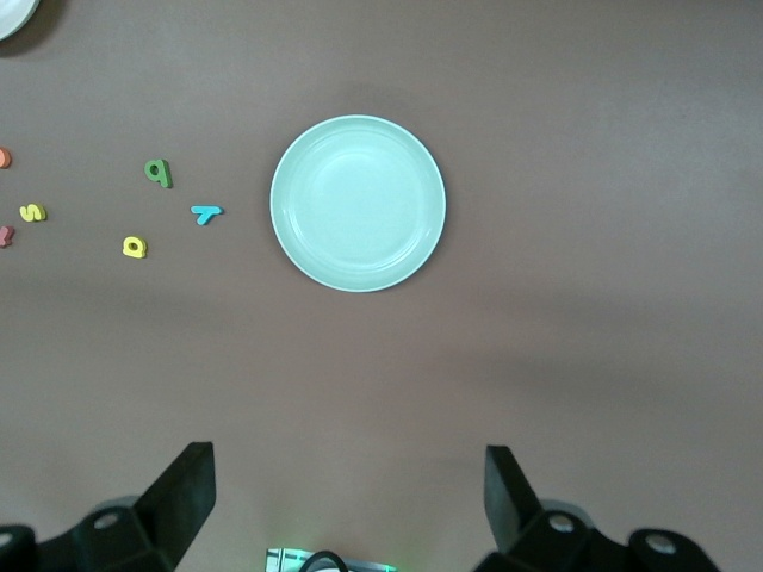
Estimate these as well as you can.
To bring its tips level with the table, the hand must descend 409 millimetres.
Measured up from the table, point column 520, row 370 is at 0 millimetres.
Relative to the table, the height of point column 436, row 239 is 21 millimetres.
